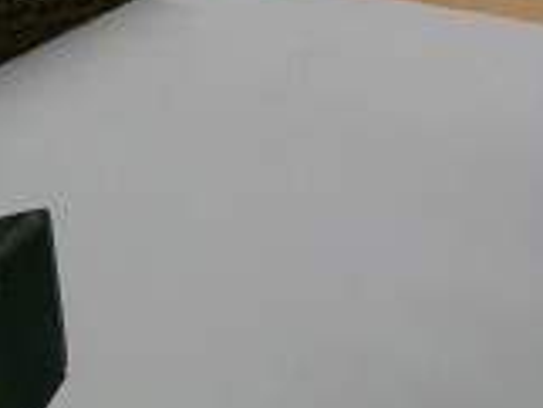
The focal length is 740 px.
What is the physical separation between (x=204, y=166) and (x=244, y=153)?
0.022m

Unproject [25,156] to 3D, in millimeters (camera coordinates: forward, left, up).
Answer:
(409, 133, 26)

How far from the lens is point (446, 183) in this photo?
33.1 centimetres

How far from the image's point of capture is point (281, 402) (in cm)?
25.4

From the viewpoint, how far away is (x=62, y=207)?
366mm

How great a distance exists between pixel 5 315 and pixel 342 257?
23.3 centimetres

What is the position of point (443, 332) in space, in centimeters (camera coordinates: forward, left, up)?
(26.6, -6.3, -4.7)

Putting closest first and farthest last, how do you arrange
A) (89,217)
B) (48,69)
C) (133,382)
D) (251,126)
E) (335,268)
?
(133,382) < (335,268) < (89,217) < (251,126) < (48,69)

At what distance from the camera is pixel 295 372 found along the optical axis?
0.263 m

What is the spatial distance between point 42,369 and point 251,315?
202mm

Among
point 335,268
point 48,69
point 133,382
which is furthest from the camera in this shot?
point 48,69

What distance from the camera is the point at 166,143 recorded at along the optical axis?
1.302ft

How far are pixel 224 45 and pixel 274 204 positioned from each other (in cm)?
17.6

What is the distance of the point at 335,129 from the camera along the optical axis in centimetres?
38.1

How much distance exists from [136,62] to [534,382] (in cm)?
33.3

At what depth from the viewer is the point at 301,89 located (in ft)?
1.377

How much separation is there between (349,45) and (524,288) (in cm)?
22.6

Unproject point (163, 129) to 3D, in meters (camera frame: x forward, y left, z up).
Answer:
(0.408, 0.058, 0.041)

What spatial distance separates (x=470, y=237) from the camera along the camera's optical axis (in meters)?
0.301

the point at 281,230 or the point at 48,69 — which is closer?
the point at 281,230

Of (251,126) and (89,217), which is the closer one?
(89,217)

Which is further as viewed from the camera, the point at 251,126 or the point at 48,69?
the point at 48,69

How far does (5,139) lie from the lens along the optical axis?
428 millimetres
